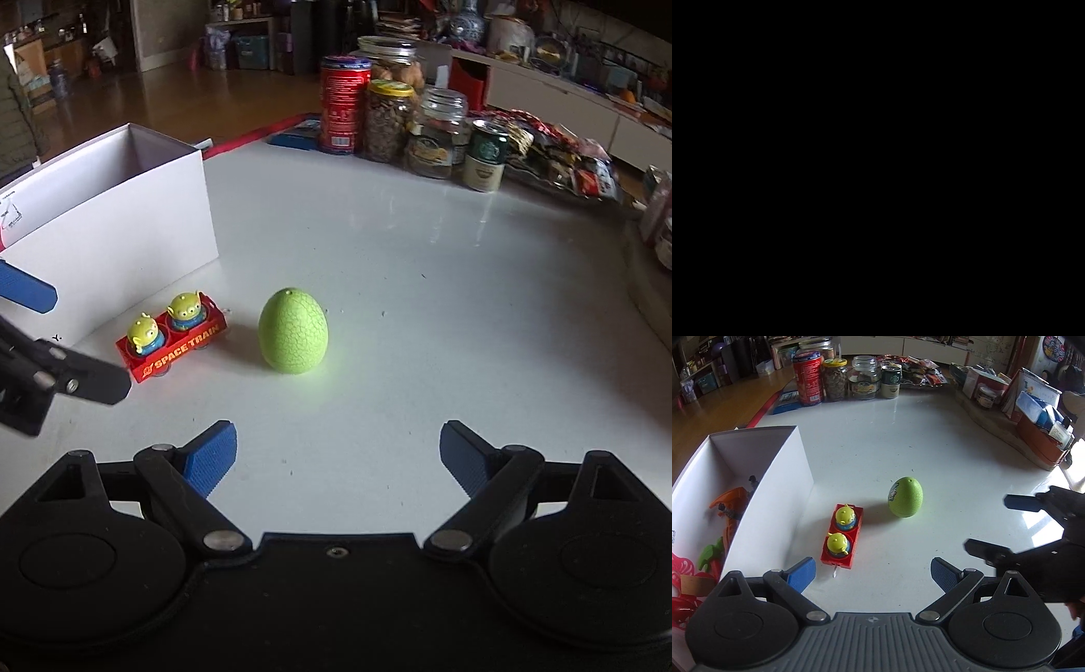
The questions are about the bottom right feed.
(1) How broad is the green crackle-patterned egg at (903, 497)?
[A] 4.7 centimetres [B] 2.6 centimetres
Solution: [A]
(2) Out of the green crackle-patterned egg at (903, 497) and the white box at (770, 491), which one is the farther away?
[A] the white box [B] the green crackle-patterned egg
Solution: [B]
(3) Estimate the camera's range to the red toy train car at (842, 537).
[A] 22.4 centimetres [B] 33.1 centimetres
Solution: [A]
